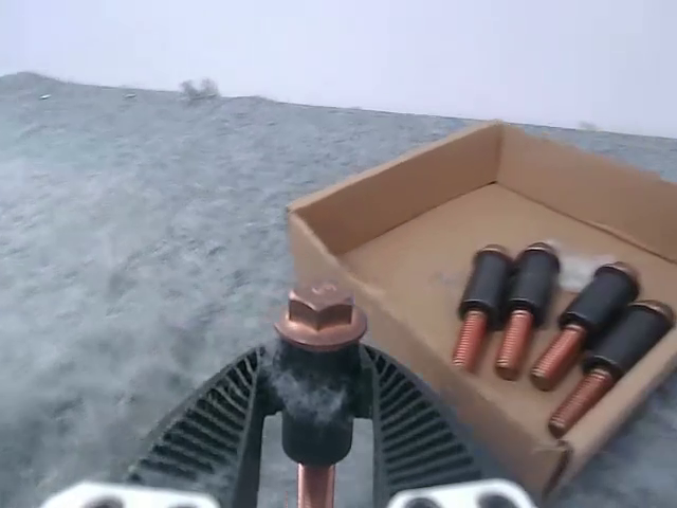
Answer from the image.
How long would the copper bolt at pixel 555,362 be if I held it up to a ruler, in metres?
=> That's around 0.031m.
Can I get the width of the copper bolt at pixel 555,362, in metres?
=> About 0.011m.
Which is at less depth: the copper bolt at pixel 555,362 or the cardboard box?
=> The copper bolt sits closer.
